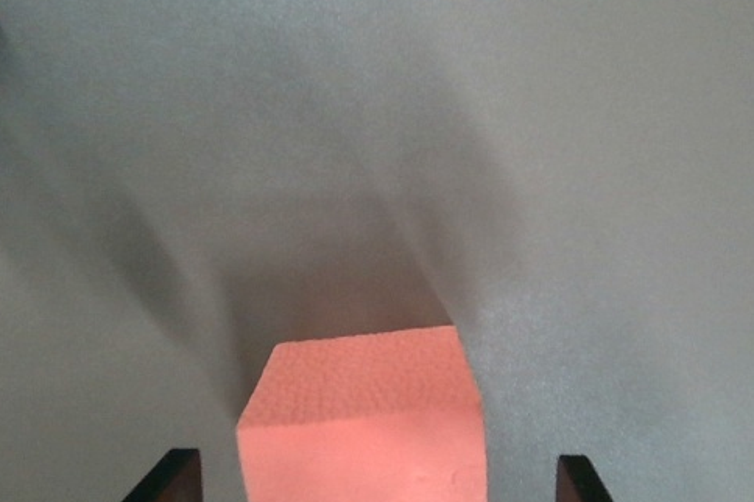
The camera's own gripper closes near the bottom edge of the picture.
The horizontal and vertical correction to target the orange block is 0.1 inches to the left and 0.3 inches up.
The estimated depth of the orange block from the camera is 5.8 inches.
